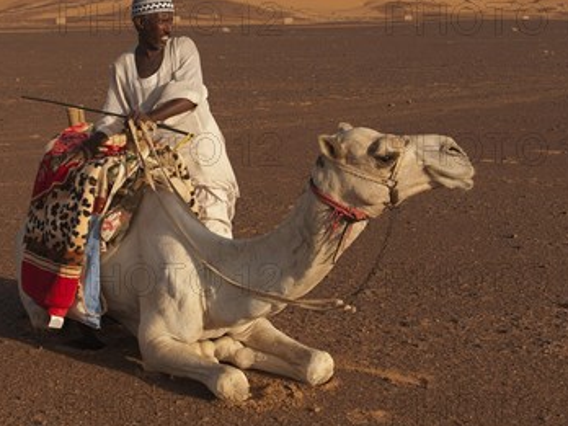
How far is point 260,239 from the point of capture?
5743 mm

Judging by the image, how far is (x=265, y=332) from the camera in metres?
6.31

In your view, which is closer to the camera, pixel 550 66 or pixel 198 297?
pixel 198 297

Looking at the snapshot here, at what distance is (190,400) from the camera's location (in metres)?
6.06

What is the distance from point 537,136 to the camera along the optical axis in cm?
1735

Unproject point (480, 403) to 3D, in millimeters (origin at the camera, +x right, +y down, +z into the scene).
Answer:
(955, 928, 6073)

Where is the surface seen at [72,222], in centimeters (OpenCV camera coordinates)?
(-112, 5, 648)

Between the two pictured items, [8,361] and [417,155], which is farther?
[8,361]

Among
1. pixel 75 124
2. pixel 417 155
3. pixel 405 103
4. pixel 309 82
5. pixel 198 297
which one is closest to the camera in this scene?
pixel 417 155

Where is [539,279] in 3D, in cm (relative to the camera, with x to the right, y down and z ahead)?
(175, 46, 856)

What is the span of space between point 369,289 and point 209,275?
2.53 metres

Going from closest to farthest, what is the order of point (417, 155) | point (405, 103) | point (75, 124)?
point (417, 155), point (75, 124), point (405, 103)

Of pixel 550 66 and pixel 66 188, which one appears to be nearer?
pixel 66 188

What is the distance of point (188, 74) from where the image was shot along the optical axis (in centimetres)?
661

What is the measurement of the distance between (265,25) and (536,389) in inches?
2572

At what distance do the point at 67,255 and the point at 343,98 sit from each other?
17.4m

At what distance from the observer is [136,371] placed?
21.4 ft

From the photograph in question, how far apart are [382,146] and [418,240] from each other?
4.91 meters

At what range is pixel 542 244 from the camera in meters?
9.73

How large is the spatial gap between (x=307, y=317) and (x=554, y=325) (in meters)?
1.48

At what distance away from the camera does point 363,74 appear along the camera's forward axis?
29.8m

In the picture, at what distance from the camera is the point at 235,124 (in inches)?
754

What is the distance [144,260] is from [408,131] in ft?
40.6
